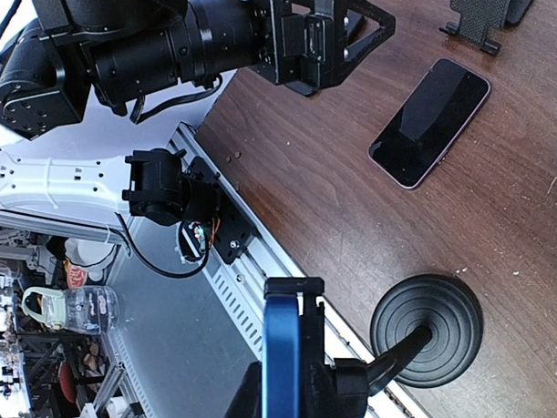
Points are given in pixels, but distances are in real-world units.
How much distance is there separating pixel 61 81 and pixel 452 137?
1.065ft

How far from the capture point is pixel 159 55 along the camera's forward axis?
16.0 centimetres

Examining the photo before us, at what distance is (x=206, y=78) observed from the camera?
0.633ft

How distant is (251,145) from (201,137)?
0.431 feet

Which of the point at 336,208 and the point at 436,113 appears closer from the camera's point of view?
the point at 436,113

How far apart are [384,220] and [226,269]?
232mm

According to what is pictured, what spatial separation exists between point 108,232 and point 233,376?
422 mm

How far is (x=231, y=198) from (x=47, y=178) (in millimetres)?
255

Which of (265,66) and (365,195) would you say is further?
(365,195)

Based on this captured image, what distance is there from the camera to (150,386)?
514 mm

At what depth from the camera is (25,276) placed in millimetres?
2440

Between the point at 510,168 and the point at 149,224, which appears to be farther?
the point at 149,224

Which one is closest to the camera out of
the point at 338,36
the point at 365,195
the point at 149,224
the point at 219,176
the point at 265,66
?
the point at 338,36

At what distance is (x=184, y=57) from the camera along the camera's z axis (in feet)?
0.551

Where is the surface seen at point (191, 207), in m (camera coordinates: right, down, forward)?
(-0.118, -0.002, 0.411)

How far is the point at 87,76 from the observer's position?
6.56 inches

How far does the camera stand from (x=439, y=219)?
271mm

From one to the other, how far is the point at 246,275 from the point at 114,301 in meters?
0.422

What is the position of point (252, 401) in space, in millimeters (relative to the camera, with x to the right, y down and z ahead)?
(-7, 48, 67)

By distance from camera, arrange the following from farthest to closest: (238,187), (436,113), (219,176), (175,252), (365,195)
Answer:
(175,252), (219,176), (238,187), (365,195), (436,113)

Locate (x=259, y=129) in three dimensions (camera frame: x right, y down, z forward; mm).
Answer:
(-28, -116, 444)

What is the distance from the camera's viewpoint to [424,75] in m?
0.300

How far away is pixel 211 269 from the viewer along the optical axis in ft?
1.484
